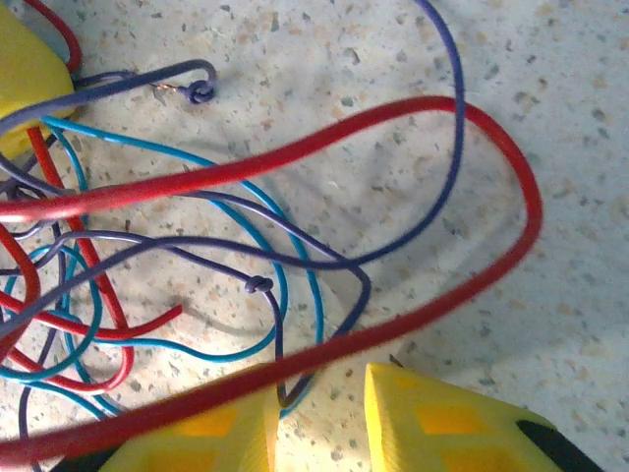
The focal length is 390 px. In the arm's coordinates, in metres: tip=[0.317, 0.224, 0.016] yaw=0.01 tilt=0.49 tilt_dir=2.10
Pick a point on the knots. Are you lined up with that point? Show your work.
Knots: pixel (257, 285)
Going straight down, the gripper lands at: (327, 374)
Error right in the image ≈ -0.017 m
Error up in the image ≈ 0.023 m
Image right, in the arm's axes = (cos(yaw), sin(yaw)) = (cos(0.01), sin(0.01)) = (1.000, 0.010)
Image up, in the arm's axes = (-sin(yaw), cos(yaw)) = (-0.010, 1.000)
Move = error right × image right + error up × image up = -0.017 × (1.000, 0.010) + 0.023 × (-0.010, 1.000) = (-0.017, 0.023) m
Target = tip + move = (0.317, 0.224) + (-0.017, 0.023) = (0.300, 0.247) m
Distance to move = √((-0.017)² + 0.023²) = 0.029 m
Lined up (within 0.02 m)? 0.029 ≥ 0.02, so no
